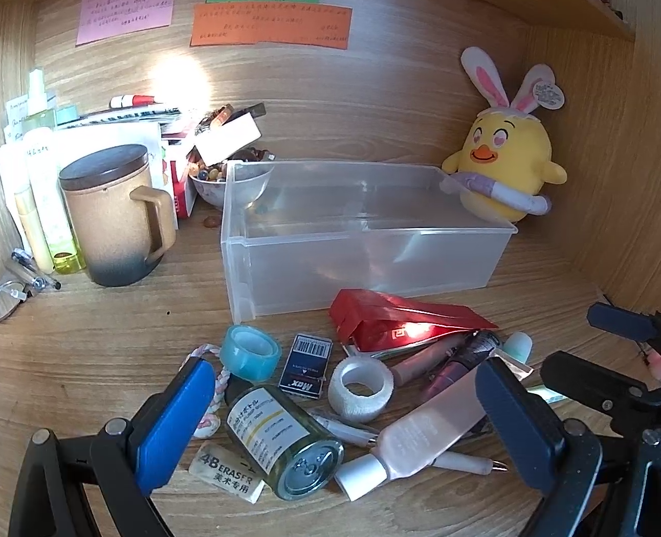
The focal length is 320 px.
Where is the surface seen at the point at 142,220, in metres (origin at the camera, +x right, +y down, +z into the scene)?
(-0.161, -0.041, 0.232)

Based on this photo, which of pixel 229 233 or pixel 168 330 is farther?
pixel 168 330

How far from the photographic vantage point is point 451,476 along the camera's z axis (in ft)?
0.486

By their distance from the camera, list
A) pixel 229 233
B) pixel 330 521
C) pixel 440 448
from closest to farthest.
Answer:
pixel 330 521, pixel 440 448, pixel 229 233

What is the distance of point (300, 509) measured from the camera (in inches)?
5.15

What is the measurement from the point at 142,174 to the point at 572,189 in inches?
21.02

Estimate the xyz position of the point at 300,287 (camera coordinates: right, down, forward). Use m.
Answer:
(-0.023, 0.014, 0.234)

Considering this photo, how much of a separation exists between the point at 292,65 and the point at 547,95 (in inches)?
14.85

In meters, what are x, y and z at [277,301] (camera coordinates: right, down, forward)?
(-0.041, 0.026, 0.237)

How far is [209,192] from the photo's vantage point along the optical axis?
1.111 ft

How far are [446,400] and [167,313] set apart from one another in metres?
0.221

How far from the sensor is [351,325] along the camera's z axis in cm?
20.4

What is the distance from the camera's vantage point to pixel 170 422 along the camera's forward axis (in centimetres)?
7.4

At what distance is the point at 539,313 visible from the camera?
275 mm

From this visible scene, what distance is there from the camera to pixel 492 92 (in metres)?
0.381

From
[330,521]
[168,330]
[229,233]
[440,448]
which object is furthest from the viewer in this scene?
[168,330]

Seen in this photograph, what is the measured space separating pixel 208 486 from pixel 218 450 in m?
0.024

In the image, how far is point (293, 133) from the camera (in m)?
0.412

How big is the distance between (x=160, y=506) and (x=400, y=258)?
0.240 metres

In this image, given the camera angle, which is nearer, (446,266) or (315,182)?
(446,266)

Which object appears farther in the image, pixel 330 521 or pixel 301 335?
pixel 301 335

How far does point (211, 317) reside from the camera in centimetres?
23.9

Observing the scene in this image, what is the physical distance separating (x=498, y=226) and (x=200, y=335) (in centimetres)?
28.8
